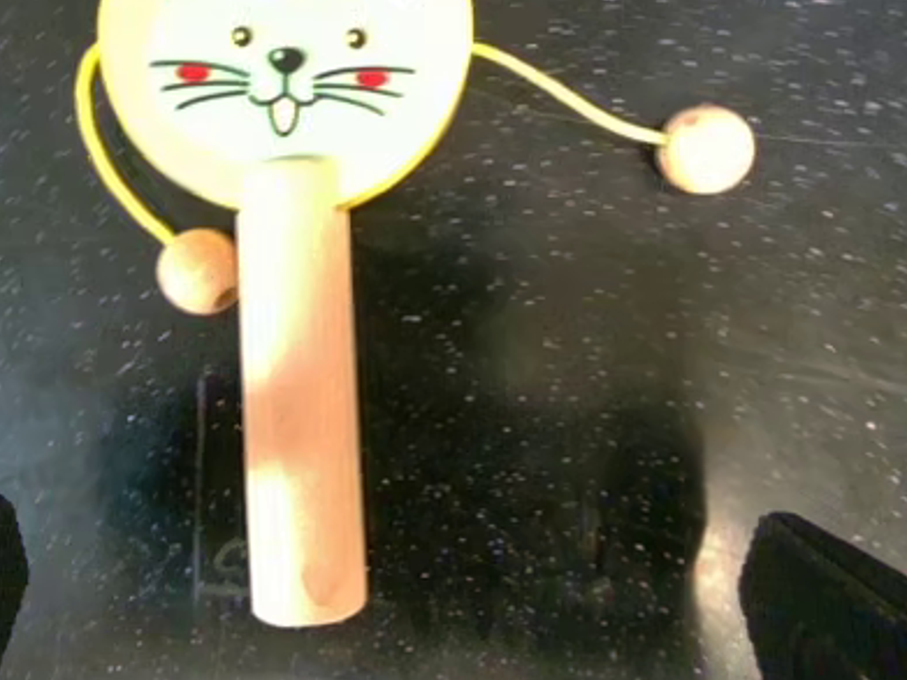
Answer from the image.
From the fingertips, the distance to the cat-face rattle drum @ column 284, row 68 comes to 6 cm.
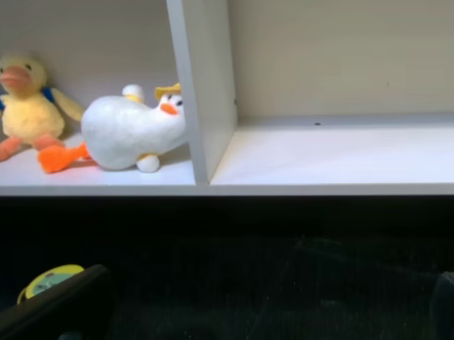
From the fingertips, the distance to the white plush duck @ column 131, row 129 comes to 30 cm.
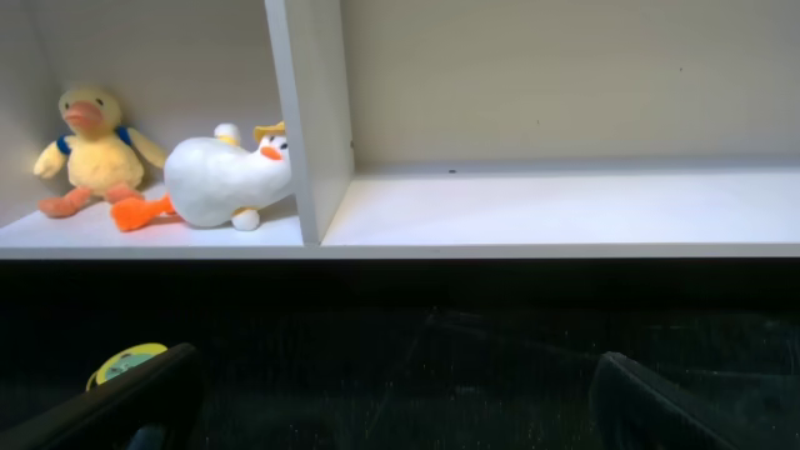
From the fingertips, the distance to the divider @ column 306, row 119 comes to 26 cm.
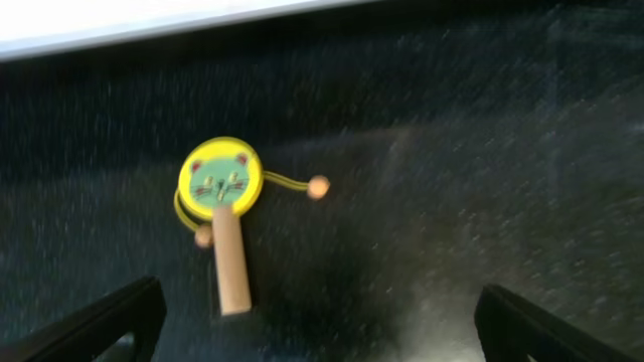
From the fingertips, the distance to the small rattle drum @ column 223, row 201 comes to 12 cm.
